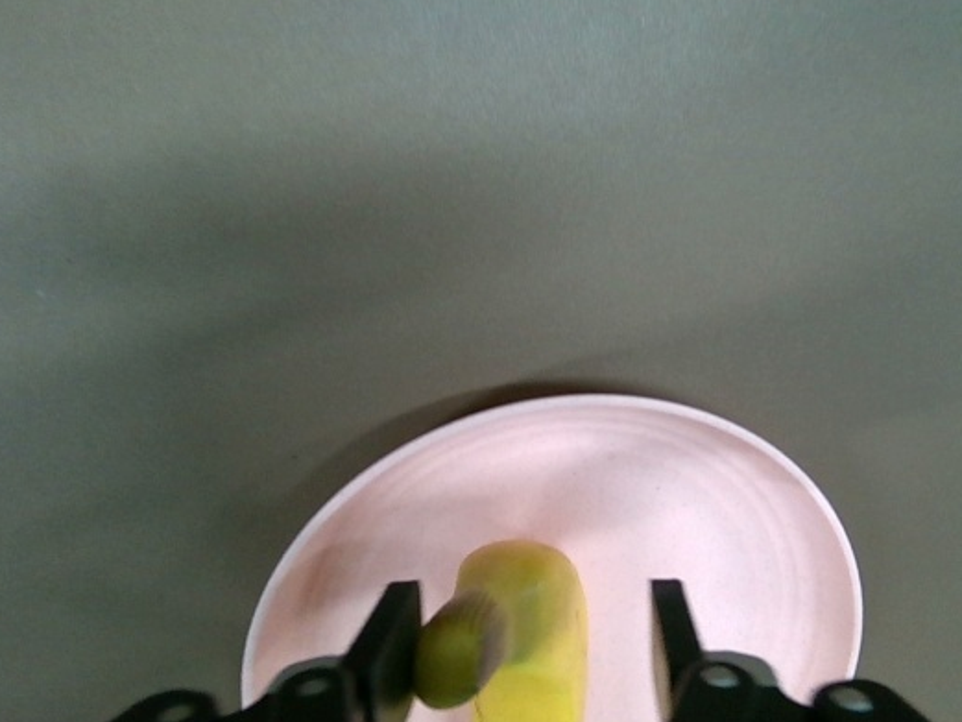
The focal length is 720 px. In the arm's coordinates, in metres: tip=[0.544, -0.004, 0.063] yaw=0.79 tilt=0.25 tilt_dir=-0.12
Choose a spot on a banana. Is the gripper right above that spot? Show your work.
Banana: at (525, 685)
Where the gripper would land: (527, 567)
Gap right in the image ≈ -0.003 m
Gap up in the image ≈ -0.020 m
Image right, in the arm's axes = (cos(yaw), sin(yaw)) = (cos(0.79), sin(0.79)) = (0.704, 0.710)
Image up, in the arm's axes = (-sin(yaw), cos(yaw)) = (-0.710, 0.704)
Move = gap right · image right + gap up · image up = -0.003 · (0.704, 0.710) + (-0.020) · (-0.710, 0.704) = (0.012, -0.016) m
New position = tip + move = (0.544, -0.004) + (0.012, -0.016) = (0.556, -0.020) m
Distance to move = √(0.012² + (-0.016)²) = 0.02000 m
Lined up (within 0.02 m)? 0.02000 ≥ 0.02, so no
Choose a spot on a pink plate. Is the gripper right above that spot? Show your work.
Pink plate: at (728, 503)
Where the gripper would land: (527, 567)
Gap right in the image ≈ 0.066 m
Gap up in the image ≈ -0.007 m (as if seen from straight overhead; perspective puts the point's pixel above the landing spot)
Image right, in the arm's axes = (cos(yaw), sin(yaw)) = (cos(0.79), sin(0.79)) = (0.704, 0.710)
Image up, in the arm's axes = (-sin(yaw), cos(yaw)) = (-0.710, 0.704)
Move = gap right · image right + gap up · image up = 0.066 · (0.704, 0.710) + (-0.007) · (-0.710, 0.704) = (0.051, 0.042) m
New position = tip + move = (0.544, -0.004) + (0.051, 0.042) = (0.595, 0.038) m
Distance to move = √(0.051² + 0.042²) = 0.066 m
Lined up (within 0.02 m)? 0.066 ≥ 0.02, so no
